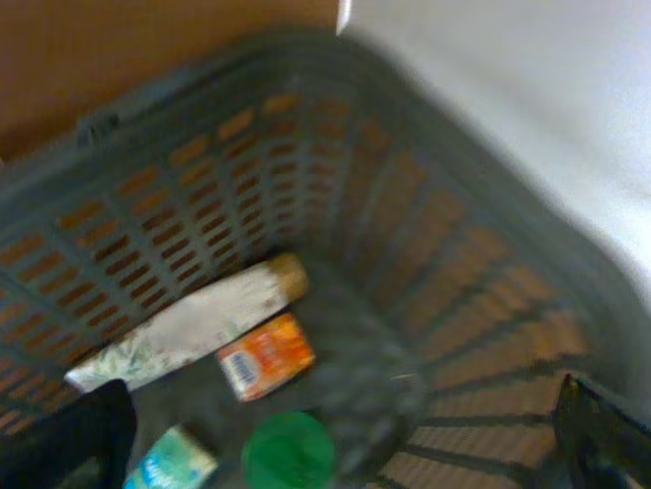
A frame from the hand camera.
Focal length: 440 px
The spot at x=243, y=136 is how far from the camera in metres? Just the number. 0.307
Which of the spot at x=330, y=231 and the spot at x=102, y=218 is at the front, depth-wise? spot at x=102, y=218
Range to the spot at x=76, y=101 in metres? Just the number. 0.389
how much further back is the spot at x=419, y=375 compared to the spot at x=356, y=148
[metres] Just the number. 0.110
